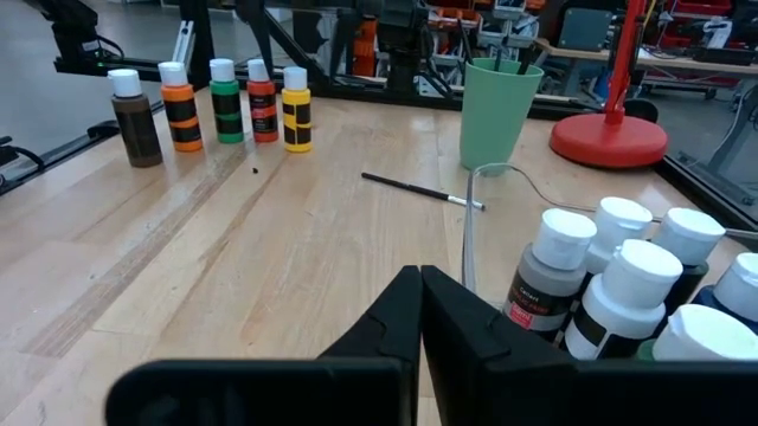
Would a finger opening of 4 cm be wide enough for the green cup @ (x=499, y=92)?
nope
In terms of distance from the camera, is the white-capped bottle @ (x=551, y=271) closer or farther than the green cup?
closer
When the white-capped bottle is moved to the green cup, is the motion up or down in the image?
up
